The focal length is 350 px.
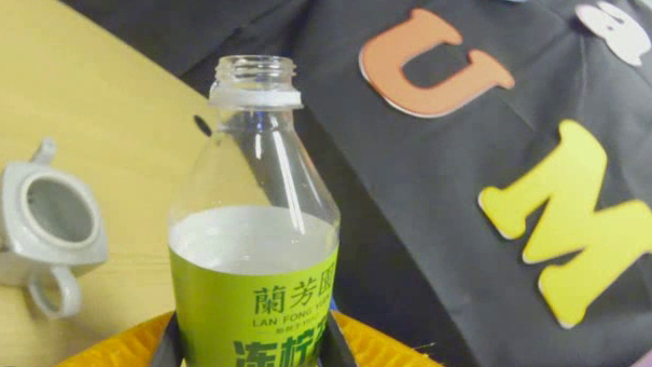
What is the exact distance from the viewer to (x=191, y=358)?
4.37 inches

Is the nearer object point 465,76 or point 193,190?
point 193,190

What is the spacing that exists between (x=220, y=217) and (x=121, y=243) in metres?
0.234

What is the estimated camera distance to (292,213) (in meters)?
0.103

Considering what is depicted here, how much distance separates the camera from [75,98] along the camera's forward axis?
13.40 inches

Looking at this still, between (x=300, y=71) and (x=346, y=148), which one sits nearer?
(x=346, y=148)

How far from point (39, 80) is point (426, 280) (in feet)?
2.187

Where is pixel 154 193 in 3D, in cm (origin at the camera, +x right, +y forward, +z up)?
(-20.3, 37.5, -1.6)

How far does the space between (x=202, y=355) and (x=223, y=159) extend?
0.081 meters

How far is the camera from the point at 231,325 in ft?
0.318

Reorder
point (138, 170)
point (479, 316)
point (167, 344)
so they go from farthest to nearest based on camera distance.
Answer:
point (479, 316)
point (138, 170)
point (167, 344)

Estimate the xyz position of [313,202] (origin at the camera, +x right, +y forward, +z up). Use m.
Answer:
(-0.004, 0.109, -0.007)

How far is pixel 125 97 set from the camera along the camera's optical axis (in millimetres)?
469

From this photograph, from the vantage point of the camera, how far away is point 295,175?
0.107m

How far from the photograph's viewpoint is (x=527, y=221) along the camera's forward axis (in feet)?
1.822

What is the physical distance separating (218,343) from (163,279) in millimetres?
226

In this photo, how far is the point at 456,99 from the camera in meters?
0.691
